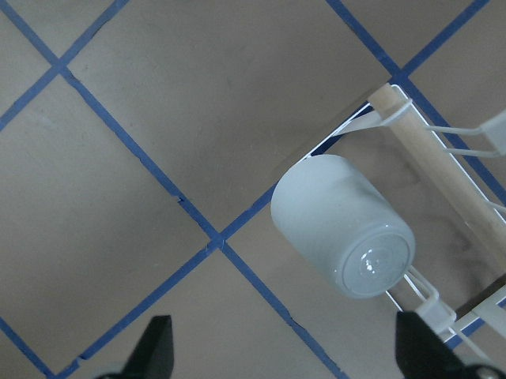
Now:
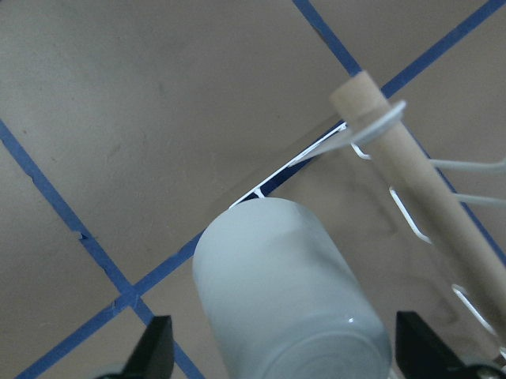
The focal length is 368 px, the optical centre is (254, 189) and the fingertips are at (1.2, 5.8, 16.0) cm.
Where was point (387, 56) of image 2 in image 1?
[407, 40]
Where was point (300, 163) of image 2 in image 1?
[341, 134]
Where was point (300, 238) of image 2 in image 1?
[350, 181]
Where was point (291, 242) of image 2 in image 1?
[344, 185]
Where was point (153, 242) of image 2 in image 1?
[232, 200]
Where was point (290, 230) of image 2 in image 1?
[342, 177]
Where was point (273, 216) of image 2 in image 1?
[329, 168]
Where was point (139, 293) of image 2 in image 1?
[224, 238]
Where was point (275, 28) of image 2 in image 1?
[314, 26]
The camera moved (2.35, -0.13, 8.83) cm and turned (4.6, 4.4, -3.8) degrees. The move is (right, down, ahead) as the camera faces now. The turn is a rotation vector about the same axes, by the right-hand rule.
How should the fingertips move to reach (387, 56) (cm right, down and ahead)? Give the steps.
In image 1: (407, 40)
Lens distortion: small
Without the rotation = (407, 40) rotated by (-4.6, -4.4, 3.8) degrees = (379, 86)
Parallax in y = 86 − 56 = 30 px
Pixels from centre = 86 − 189 = -103 px
Depth = (focal length × move down − pixels from centre × move ahead) / parallax = (368 × (-0.13) − (-103) × 8.83) / 30 = (-47.84 − (-909.49)) / 30 = 861.65 / 30 = 28.7 cm
Right of the camera = (x − centre x) × depth / focal length = (387 − 254) × 28.7 / 368 = 10.4 cm
Down from the camera = (y − centre y) × depth / focal length = (56 − 189) × 28.7 / 368 = -10.4 cm
Offset = (right, down, depth) − fingertips = (10.4, -10.4, 28.7) − (1.2, 5.8, 16.0) = (9.2, -16.2, 12.7) cm
If I closed now, would that point be between the fingertips? no
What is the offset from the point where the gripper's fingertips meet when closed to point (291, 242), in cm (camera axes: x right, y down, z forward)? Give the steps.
In image 1: (344, 185)
Lens distortion: small
Without the rotation = (344, 185) rotated by (-4.6, -4.4, 3.8) degrees = (314, 219)
Parallax in x = 314 − 291 = 23 px
Pixels from centre = 314 − 254 = 60 px
Depth = (focal length × move right − pixels from centre × move ahead) / parallax = (368 × 2.35 − 60 × 8.83) / 23 = (864.8 − 529.8) / 23 = 335 / 23 = 14.6 cm
Right of the camera = (x − centre x) × depth / focal length = (291 − 254) × 14.6 / 368 = 1.5 cm
Down from the camera = (y − centre y) × depth / focal length = (242 − 189) × 14.6 / 368 = 2.1 cm
Offset = (right, down, depth) − fingertips = (1.5, 2.1, 14.6) − (1.2, 5.8, 16.0) = (0.3, -3.7, -1.4) cm
If I closed now, would that point be between the fingertips? no
